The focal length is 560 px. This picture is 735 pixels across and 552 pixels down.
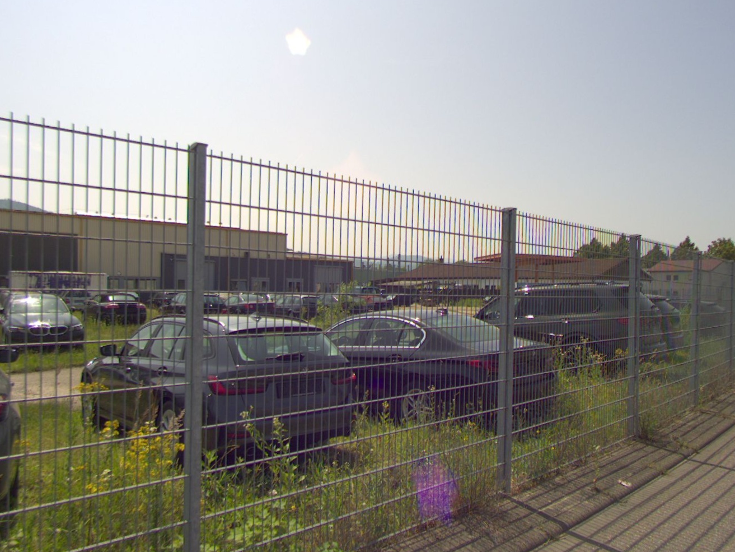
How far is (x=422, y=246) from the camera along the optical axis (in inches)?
136

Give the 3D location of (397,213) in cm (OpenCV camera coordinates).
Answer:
(18, -36, 335)

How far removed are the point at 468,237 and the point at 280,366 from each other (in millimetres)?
2103

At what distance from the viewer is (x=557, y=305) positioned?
4.60m

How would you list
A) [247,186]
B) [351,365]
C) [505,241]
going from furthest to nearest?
[351,365], [505,241], [247,186]

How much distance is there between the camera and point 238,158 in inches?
102

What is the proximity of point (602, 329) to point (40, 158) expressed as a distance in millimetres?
4806

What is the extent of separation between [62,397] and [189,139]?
7.26 metres

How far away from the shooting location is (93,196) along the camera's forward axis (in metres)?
2.20

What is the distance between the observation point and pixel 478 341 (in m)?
3.95

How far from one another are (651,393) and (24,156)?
767cm

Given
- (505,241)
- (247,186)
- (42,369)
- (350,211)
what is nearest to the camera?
(247,186)

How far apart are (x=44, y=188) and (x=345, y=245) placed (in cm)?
152

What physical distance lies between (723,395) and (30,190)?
944 centimetres

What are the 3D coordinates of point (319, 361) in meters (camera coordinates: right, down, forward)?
(-0.45, 0.77, 5.18)

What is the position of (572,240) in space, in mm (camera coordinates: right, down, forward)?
(1770, -289, 4870)

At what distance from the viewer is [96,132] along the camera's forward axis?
2.20m

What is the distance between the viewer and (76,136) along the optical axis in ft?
7.04

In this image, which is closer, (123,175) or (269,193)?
(123,175)

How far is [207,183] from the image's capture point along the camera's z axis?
244 cm

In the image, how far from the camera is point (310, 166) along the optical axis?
287 centimetres

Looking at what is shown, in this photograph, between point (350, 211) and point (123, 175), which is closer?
point (123, 175)

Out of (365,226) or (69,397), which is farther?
(69,397)
